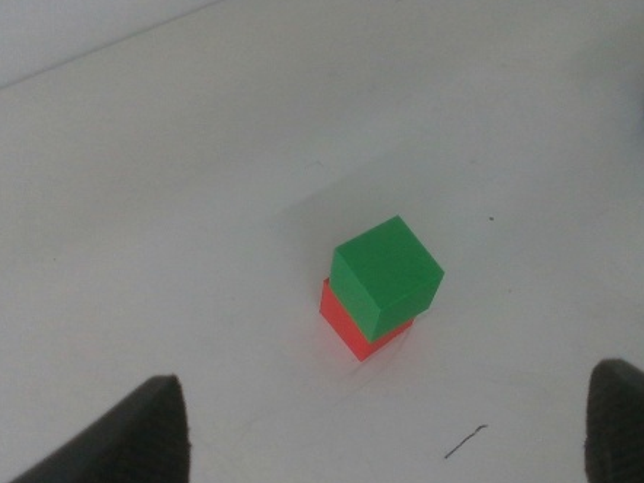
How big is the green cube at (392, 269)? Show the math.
Real span ≈ 6.8 cm
Edges: (344, 305), (423, 247)
Apparent span = √((423 - 344)² + (305 - 247)²) = 98 px
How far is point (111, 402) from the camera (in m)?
0.466
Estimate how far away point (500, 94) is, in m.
0.666
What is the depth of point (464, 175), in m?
0.605
